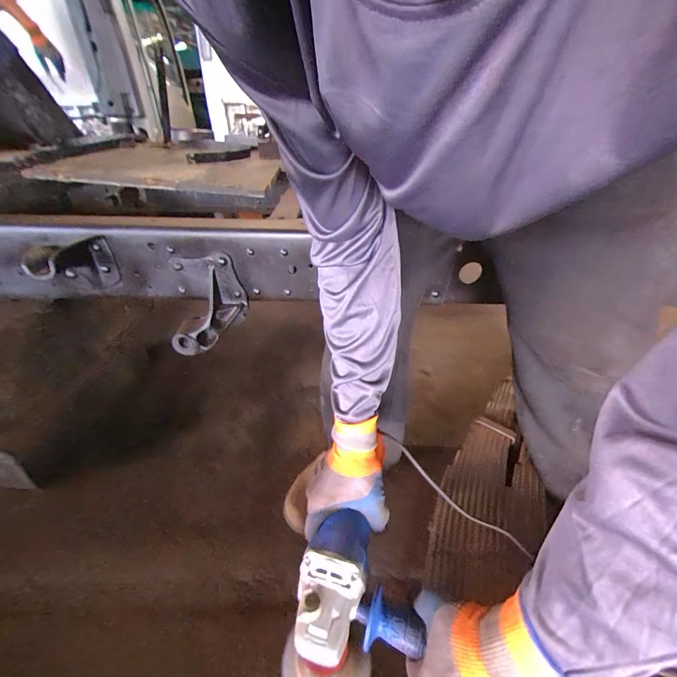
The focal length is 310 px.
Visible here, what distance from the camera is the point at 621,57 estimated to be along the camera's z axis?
0.414 ft

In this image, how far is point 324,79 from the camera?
0.16m

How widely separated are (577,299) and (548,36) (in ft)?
1.33

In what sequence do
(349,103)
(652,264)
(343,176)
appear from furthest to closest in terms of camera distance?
(652,264), (343,176), (349,103)

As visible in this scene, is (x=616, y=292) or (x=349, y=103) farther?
(x=616, y=292)

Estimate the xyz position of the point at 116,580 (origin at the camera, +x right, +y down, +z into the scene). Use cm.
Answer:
(-41.3, 45.1, 57.3)

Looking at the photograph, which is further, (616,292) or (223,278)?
(223,278)

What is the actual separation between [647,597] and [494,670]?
11.3 cm

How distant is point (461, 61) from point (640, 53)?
6.9 centimetres

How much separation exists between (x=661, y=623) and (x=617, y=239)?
0.41 m

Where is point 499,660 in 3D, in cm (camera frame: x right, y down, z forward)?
(10.6, 21.3, 20.3)

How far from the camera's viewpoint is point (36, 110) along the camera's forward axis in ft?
5.54

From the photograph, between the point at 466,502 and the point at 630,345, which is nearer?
the point at 630,345

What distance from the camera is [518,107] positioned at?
14.7 cm

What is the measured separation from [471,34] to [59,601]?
0.87m

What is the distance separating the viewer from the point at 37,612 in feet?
1.61

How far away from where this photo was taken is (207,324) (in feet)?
2.21

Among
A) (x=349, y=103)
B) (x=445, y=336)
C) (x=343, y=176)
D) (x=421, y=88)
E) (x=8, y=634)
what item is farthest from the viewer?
(x=445, y=336)

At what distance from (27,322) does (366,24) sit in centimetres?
83.9

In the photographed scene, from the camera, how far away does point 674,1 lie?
10.9 cm

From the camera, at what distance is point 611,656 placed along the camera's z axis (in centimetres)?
16.5

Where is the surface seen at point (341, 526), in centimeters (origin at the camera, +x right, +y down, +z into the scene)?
(0.3, 20.8, 34.0)

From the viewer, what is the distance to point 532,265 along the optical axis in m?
0.47
